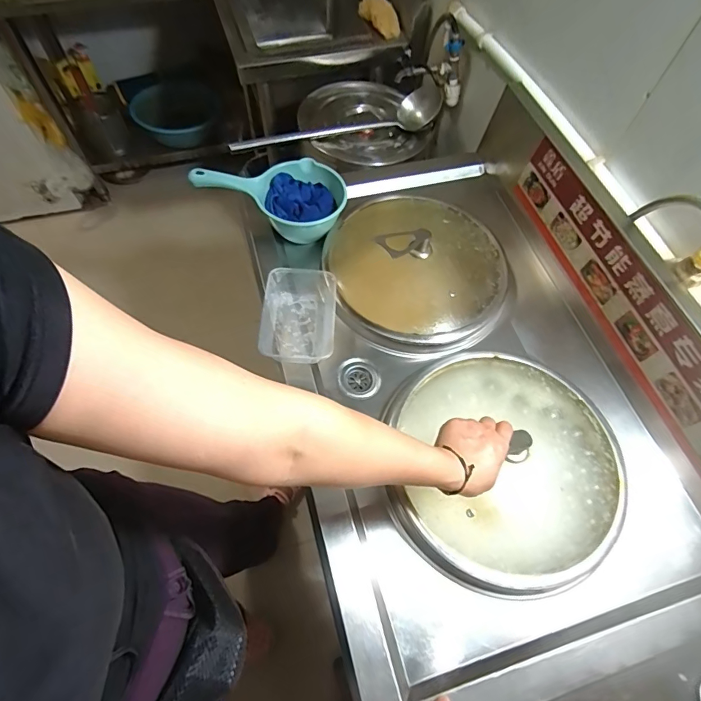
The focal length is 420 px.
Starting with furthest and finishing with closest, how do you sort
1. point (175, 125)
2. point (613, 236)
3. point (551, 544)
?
point (175, 125) > point (613, 236) > point (551, 544)

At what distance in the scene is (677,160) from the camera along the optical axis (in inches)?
22.71

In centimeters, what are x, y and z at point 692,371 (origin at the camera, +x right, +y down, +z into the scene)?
(45.2, 2.8, 56.2)

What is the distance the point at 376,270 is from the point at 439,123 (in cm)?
60.8

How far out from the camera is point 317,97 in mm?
1055

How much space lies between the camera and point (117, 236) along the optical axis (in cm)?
163.2

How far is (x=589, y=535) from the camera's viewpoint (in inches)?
21.57

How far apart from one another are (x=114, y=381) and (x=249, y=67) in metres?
1.088

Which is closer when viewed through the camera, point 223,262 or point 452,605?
point 452,605

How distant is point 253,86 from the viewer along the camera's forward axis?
1090mm

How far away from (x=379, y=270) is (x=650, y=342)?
1.368 ft

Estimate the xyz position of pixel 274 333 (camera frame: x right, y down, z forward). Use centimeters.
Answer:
(-12.2, -2.7, 68.5)

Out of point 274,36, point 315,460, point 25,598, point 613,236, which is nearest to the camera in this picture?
point 25,598

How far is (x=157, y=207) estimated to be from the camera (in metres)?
1.741

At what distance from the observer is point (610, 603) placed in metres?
0.537

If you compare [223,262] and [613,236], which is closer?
[613,236]

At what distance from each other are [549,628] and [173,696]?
0.429m

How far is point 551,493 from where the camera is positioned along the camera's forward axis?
59.1cm

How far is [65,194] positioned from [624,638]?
6.529 ft

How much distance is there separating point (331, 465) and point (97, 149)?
5.769 ft

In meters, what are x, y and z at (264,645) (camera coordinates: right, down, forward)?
(-0.214, 0.730, 1.043)

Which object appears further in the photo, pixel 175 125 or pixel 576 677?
pixel 175 125

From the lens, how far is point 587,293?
2.282ft
